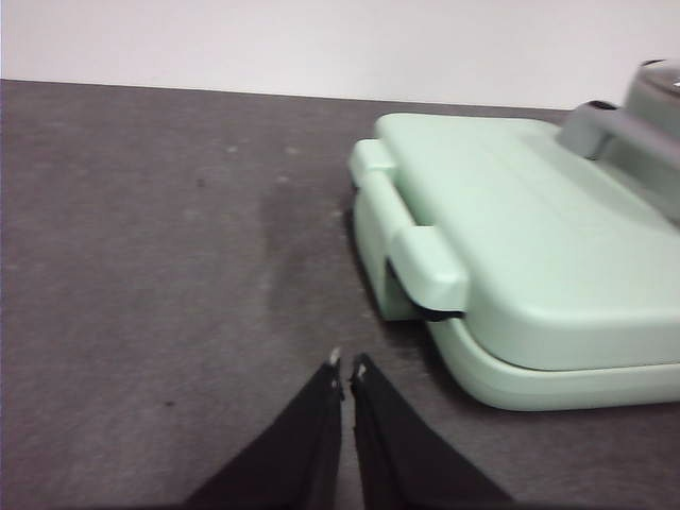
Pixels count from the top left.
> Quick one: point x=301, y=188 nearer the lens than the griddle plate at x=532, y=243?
no
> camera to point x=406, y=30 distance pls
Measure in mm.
Roughly 672 mm from the viewpoint.
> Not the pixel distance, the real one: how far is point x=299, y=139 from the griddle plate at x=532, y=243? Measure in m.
Roughly 0.368 m.
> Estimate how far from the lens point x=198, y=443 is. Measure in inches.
Somewhere near 9.1 in.
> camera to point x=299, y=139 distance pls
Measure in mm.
About 556 mm from the camera.
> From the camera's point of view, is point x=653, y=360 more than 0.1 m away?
yes
